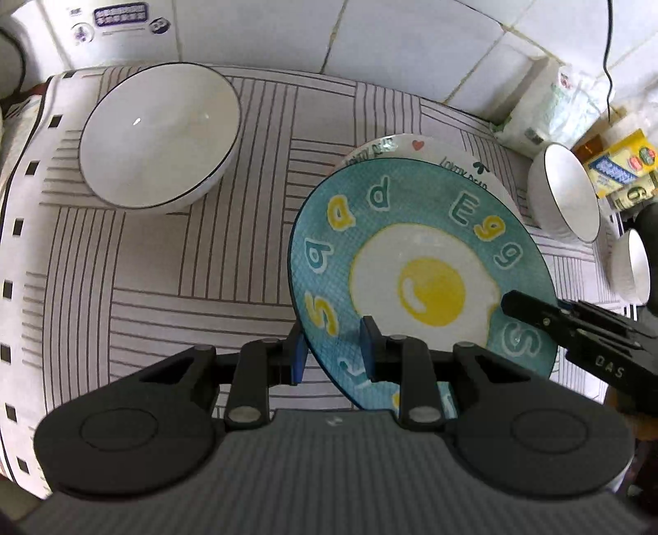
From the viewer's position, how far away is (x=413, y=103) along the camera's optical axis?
0.29 metres

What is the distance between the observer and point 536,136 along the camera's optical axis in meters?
0.28

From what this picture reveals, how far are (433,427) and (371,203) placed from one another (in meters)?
0.17

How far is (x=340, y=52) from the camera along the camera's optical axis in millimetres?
245

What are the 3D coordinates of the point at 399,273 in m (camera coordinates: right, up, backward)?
(0.045, -0.006, -0.206)

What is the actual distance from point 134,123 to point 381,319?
220 millimetres

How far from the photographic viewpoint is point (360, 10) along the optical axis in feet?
0.65

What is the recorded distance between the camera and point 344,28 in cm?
21.7

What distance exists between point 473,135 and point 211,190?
0.28 metres

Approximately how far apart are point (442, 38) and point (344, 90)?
113 mm

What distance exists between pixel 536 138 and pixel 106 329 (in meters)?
0.45

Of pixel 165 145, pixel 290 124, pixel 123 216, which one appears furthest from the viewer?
pixel 290 124

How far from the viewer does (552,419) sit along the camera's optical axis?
0.168 ft

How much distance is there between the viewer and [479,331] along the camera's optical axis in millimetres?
199

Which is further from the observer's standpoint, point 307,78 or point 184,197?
point 307,78

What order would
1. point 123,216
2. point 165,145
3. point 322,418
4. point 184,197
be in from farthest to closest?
point 165,145 > point 123,216 > point 184,197 > point 322,418

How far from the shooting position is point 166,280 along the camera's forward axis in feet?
0.60

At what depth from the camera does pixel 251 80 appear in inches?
9.37

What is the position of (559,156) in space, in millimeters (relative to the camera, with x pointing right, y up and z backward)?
(265, 126, -274)

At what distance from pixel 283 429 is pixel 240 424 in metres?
0.01

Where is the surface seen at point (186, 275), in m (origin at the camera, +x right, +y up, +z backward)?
(-0.097, -0.007, -0.186)

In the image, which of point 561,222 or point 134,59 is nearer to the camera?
point 134,59
